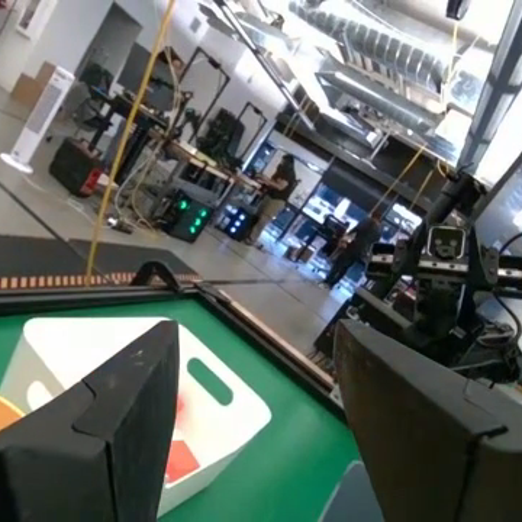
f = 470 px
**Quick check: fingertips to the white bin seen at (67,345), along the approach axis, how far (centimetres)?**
20.4cm

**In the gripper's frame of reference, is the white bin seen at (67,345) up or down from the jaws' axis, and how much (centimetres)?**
Down 11.6cm

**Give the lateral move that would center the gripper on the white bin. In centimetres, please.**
Left 11.5cm

